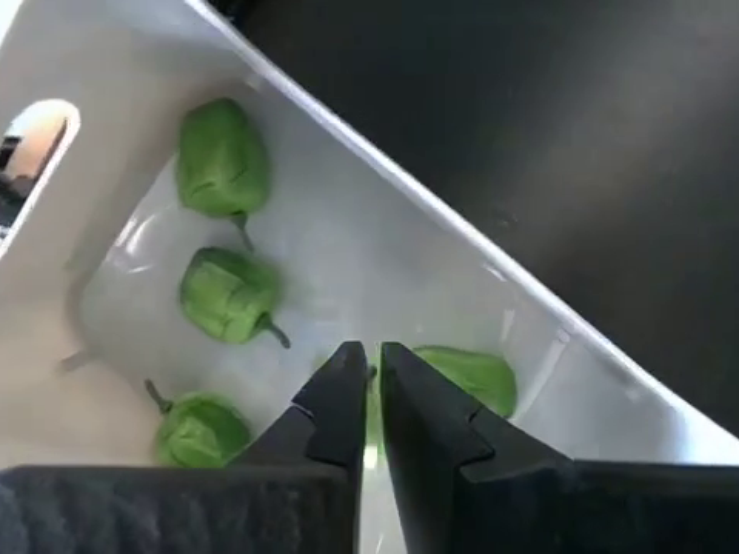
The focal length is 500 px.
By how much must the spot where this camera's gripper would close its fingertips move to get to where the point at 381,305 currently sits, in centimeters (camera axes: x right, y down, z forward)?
(0.2, -1.0, 5.9)

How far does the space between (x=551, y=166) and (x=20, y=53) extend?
0.142 metres

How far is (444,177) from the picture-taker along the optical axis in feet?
0.531

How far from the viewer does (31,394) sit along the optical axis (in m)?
0.147

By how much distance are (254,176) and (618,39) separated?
11.5 cm

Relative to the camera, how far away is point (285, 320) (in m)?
0.173

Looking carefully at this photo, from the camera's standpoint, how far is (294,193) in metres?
0.167

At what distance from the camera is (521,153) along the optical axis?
0.518 feet

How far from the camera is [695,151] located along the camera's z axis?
15.2 centimetres

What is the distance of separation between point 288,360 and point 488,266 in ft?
0.245

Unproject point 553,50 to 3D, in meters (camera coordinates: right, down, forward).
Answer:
(0.054, -0.067, 0.152)

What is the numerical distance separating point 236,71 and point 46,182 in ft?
0.215

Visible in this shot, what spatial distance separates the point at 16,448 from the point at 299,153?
122 millimetres

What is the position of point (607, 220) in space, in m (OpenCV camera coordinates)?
(0.072, -0.017, 0.158)

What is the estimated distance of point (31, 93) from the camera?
105 mm

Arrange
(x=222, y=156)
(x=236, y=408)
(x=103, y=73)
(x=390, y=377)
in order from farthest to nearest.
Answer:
(x=236, y=408), (x=222, y=156), (x=103, y=73), (x=390, y=377)

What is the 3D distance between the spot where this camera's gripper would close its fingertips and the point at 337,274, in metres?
0.064

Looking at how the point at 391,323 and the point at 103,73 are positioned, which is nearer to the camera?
the point at 103,73

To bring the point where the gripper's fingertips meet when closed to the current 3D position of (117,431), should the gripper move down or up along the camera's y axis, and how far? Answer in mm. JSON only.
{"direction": "down", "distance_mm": 31}

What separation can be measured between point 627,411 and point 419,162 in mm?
104

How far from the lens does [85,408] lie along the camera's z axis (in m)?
0.156

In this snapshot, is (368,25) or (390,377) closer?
(390,377)

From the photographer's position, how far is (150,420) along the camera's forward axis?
167 mm

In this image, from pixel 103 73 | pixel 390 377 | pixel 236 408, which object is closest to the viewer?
pixel 390 377

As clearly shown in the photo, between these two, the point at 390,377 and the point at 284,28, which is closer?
the point at 390,377

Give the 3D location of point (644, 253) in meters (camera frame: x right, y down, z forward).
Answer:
(0.083, -0.007, 0.158)

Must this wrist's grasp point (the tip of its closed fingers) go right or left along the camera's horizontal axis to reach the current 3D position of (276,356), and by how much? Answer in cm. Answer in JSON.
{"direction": "left", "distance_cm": 3.5}
